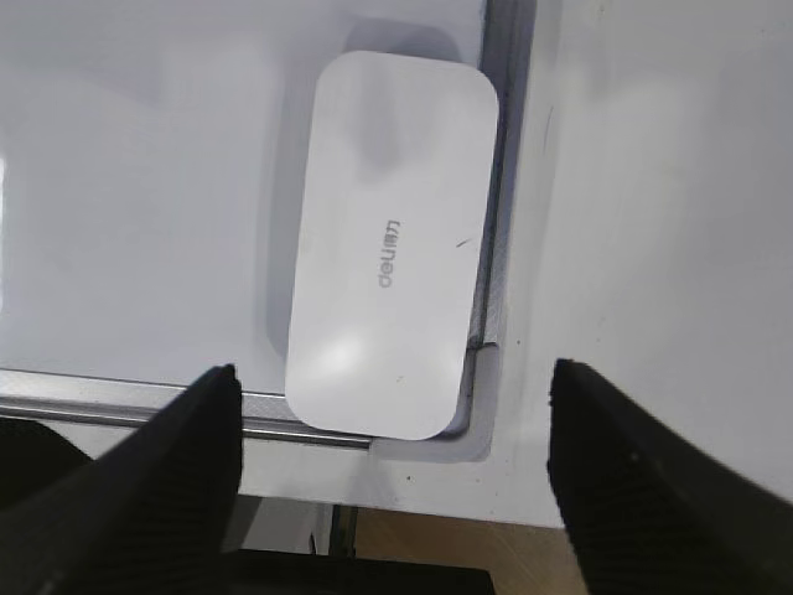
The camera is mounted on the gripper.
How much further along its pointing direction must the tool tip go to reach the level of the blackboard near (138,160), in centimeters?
Approx. 13.6 centimeters

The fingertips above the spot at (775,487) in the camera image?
Yes

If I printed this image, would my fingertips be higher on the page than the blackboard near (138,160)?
No

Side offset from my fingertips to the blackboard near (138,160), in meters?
0.096 meters left

